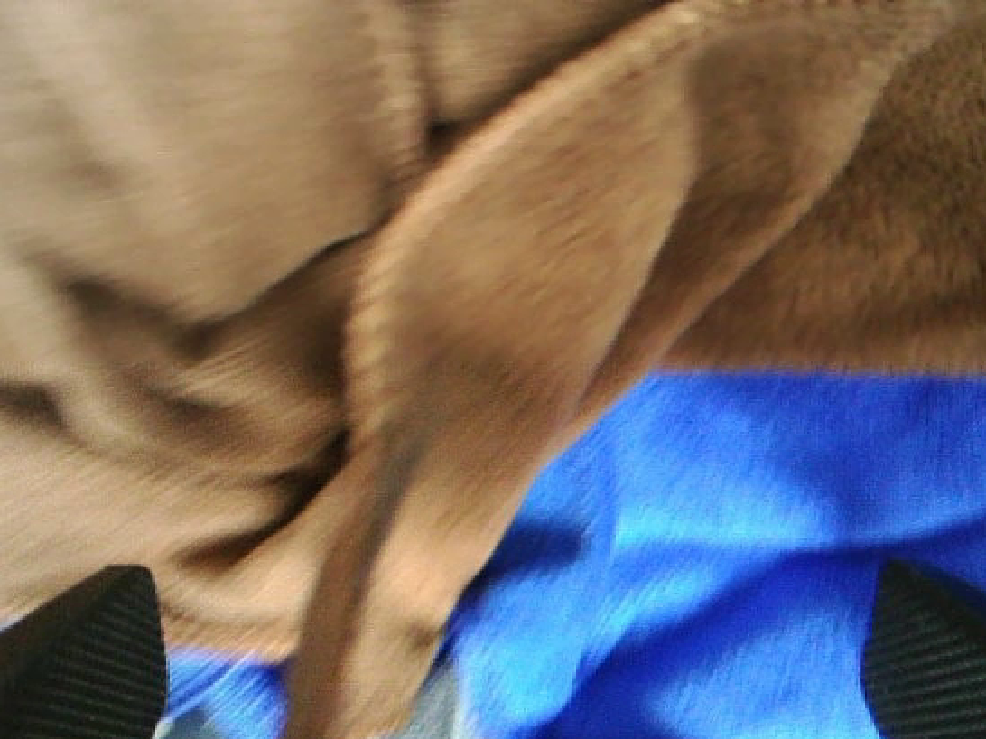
(1) Should the TCP slide left or right to align with the blue cloth located at 656,636?
Solution: right
(2) Work out how much the end effector should move sideways and vertically to point at the brown towel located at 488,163. Use cm. Digits only. Positive means right and down.
Solution: (-0.3, -6.1)
(3) Robot, how far up or down in your own frame do you need to shift to line up with the blue cloth located at 656,636, in cm? Digits only. Positive means down.
Solution: +2.7
(4) The blue cloth located at 656,636: still ahead of the fingertips after they advance 8 cm in the direction they face? Yes or no?
Solution: no
(5) How far ahead of the fingertips is the brown towel, measured along the gripper's pointing direction, in cm? Digits only.
Solution: 0.5
